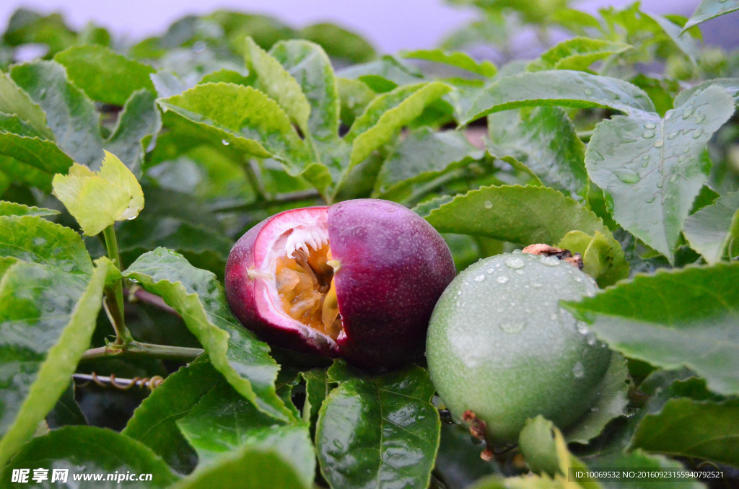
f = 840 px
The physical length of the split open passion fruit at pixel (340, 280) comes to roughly 63 millimeters.
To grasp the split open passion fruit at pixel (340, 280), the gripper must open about 44 millimeters.
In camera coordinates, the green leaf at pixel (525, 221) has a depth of 253 millimeters.
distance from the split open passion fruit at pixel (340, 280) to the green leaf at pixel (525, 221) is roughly 63 millimeters
